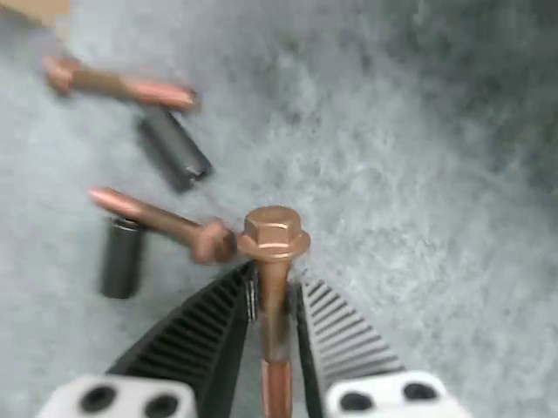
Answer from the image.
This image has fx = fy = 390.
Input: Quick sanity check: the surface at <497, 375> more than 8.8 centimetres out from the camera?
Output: Yes.
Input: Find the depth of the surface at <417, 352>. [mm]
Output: About 150 millimetres.
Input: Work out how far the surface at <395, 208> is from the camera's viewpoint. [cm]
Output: About 15.0 centimetres.
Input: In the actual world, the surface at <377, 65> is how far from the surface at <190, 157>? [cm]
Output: About 8.2 centimetres.
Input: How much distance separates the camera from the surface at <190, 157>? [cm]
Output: About 16.4 centimetres.
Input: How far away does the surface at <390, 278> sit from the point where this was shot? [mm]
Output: About 152 millimetres.
